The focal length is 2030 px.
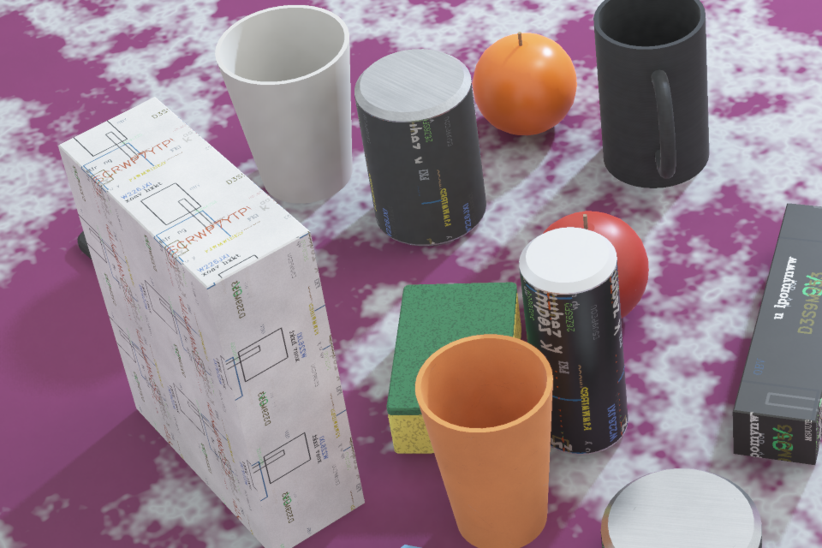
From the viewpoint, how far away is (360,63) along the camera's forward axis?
1480 millimetres

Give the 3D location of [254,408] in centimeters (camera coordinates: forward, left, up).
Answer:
(106.3, 8.2, -7.0)

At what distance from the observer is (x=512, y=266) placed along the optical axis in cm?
129.4

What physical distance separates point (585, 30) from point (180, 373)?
1.639 feet

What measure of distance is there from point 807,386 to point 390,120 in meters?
0.305

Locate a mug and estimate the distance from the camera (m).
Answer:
(652, 90), 1.282 m

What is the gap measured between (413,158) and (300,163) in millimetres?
105

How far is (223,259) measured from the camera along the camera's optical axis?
1.013m

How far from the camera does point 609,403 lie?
3.742ft

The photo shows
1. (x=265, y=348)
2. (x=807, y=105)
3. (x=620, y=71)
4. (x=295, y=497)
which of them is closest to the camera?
(x=265, y=348)

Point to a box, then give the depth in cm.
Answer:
(217,321), 101.5 cm

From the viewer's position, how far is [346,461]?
1.130 m

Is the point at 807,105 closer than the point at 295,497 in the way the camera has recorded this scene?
No

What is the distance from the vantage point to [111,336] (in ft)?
4.233

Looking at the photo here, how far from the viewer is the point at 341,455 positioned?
44.26 inches

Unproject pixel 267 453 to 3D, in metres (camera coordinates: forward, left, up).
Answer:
(1.087, 0.077, -0.096)

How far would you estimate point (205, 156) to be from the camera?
1078mm

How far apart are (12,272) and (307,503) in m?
0.330

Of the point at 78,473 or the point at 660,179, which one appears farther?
the point at 660,179
